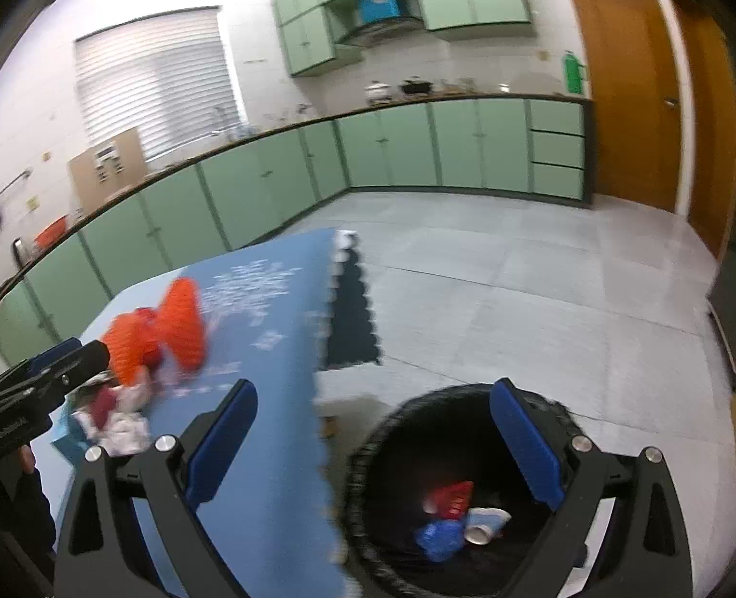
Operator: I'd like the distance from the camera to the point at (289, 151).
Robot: 202.8 centimetres
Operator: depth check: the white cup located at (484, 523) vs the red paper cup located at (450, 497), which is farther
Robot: the red paper cup
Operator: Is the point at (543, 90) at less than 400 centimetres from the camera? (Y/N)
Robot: Y
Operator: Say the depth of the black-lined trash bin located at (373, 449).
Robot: 37.6 centimetres
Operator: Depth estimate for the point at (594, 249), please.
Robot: 114.8 centimetres
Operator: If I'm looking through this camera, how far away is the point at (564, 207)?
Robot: 159.7 centimetres
